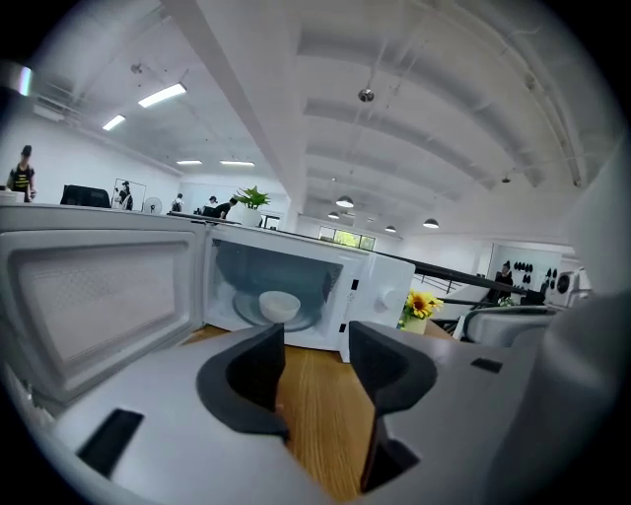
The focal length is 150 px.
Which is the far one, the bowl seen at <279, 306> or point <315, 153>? point <315, 153>
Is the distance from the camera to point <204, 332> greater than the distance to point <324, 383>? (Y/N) Y
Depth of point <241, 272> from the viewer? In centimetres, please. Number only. 49.7
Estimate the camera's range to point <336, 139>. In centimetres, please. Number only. 321.4
